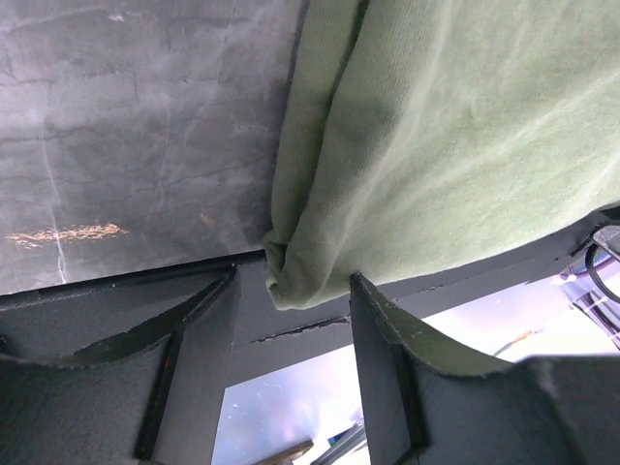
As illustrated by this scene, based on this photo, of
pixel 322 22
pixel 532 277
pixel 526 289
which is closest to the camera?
pixel 322 22

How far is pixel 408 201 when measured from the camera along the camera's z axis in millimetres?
140

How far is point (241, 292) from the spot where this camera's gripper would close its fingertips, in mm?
25

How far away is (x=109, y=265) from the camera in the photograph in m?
0.119

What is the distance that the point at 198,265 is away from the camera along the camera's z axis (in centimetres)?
13.8

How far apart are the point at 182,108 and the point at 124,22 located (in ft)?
0.072

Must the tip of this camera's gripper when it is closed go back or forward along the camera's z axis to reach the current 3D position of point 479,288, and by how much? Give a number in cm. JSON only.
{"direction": "forward", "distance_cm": 16.2}

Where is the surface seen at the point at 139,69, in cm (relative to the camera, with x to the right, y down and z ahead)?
(-3.6, -3.5, 7.9)

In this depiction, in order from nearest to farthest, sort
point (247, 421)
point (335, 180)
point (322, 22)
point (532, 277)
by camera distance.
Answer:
point (322, 22)
point (335, 180)
point (247, 421)
point (532, 277)

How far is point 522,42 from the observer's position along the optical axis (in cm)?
10.9

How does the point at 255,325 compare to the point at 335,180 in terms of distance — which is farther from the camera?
the point at 255,325

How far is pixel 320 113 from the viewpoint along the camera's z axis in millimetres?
101

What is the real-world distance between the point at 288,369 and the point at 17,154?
0.211 m

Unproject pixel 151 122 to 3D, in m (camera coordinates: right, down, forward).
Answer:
(-0.037, -0.027, 0.090)

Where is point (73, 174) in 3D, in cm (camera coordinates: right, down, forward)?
(-5.7, -1.5, 9.1)

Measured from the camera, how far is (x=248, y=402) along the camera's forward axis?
0.908ft

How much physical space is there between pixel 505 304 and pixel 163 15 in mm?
440

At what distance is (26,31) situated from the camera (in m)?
0.067

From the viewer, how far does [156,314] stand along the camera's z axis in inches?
5.72

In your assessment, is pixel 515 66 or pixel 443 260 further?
pixel 443 260

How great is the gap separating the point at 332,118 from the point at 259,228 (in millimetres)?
52

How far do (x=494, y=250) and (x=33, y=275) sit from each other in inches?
7.31

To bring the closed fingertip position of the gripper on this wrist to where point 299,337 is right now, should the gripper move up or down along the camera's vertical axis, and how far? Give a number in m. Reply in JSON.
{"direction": "down", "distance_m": 0.042}

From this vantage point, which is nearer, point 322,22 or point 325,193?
point 322,22

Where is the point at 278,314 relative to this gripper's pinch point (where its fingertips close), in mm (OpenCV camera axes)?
(-9, 22, 39)

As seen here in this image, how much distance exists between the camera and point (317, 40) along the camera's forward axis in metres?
0.088

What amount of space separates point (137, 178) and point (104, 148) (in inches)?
0.48
